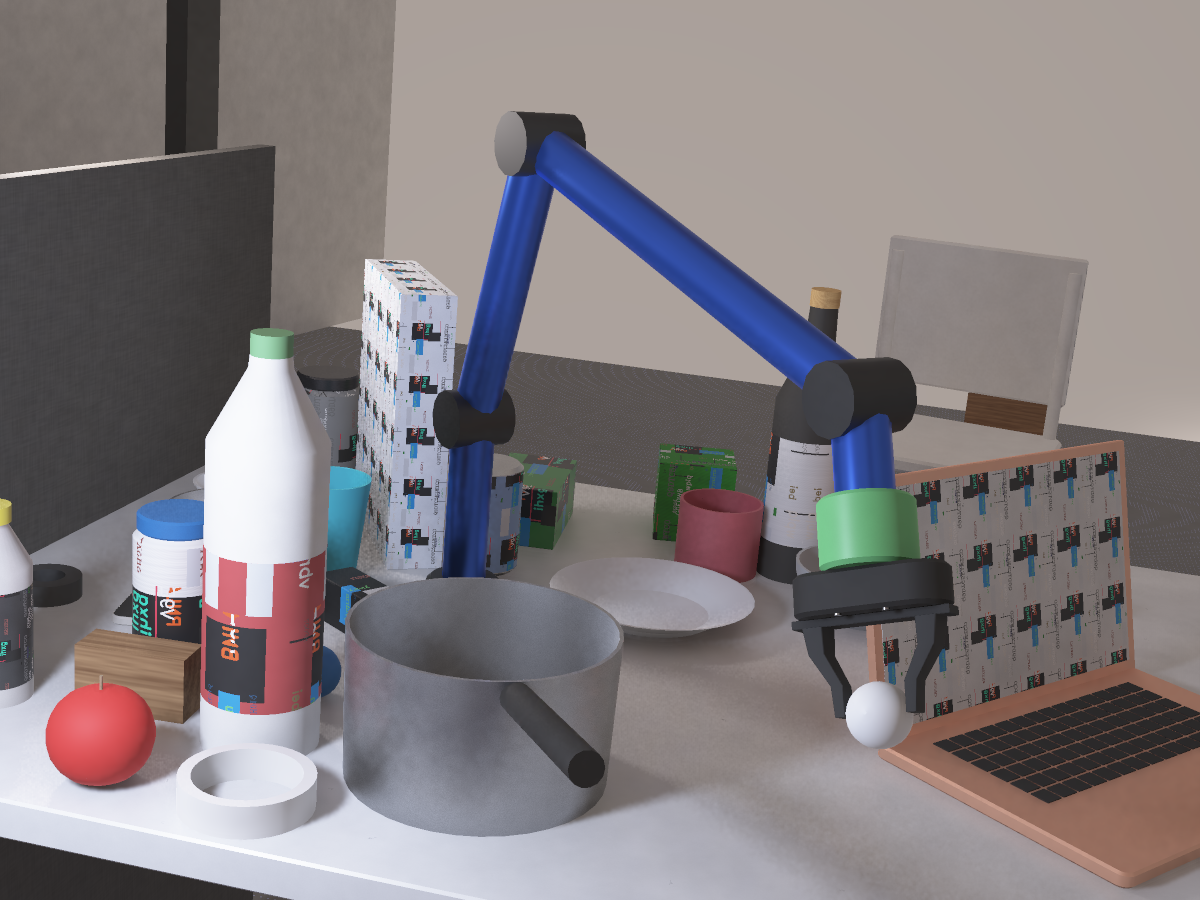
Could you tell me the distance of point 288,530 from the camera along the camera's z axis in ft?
3.623

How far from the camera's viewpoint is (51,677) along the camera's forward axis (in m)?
1.260

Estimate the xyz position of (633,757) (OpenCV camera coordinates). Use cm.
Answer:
(2.6, 23.5, 120.9)

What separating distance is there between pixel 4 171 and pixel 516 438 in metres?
1.663

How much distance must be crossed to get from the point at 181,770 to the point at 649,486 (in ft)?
11.159

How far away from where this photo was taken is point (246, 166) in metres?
1.854

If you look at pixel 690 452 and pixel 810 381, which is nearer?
pixel 810 381

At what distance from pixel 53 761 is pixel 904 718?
57.2 centimetres

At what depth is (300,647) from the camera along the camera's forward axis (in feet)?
3.726

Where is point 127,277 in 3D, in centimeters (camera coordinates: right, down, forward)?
(-48.6, -17.8, 162.6)

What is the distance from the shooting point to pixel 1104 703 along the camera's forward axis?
1.356 metres

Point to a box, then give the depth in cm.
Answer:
[404,409], 152.5 cm

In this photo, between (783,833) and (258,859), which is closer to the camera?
(258,859)

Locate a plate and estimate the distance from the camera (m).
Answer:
(657, 594), 1.551 m

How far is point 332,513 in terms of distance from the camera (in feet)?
4.837

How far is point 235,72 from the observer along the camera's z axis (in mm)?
5408

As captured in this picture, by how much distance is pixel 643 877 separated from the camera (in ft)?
3.410

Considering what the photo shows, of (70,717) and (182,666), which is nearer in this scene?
(70,717)

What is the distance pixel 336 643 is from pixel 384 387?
30.7 centimetres
